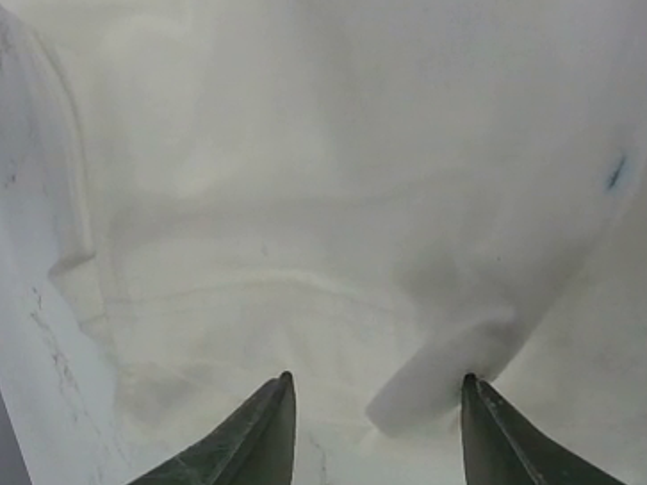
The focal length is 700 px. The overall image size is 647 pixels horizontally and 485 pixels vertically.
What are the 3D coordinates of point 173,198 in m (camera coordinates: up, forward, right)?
(0.014, 0.233, -0.048)

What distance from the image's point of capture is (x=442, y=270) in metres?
0.17

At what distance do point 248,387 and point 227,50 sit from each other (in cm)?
10.5

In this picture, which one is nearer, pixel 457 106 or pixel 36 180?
pixel 457 106

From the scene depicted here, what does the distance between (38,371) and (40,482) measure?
100 mm

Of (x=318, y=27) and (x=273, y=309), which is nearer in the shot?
(x=318, y=27)

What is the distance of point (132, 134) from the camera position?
0.793 feet

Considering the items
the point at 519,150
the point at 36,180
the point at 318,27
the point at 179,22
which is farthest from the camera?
the point at 36,180

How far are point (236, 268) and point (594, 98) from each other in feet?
0.40

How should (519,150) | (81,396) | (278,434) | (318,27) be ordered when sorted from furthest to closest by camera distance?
(81,396) > (318,27) > (519,150) > (278,434)

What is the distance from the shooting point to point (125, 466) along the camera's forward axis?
34.3 centimetres

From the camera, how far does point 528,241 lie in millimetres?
155

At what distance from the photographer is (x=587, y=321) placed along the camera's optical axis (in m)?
0.15

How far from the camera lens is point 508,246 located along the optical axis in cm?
15.9

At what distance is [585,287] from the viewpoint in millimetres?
151

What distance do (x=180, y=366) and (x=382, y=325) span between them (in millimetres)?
92

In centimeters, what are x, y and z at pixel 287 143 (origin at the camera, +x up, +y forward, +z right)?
(2.7, 19.8, -0.9)

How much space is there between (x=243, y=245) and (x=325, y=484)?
0.292 ft

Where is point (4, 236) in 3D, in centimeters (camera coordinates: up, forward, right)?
(0.2, 35.7, -15.6)

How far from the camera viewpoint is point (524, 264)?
0.516ft

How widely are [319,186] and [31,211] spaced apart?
18.7 cm

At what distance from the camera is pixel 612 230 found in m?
0.14

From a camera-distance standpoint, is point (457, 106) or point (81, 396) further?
point (81, 396)
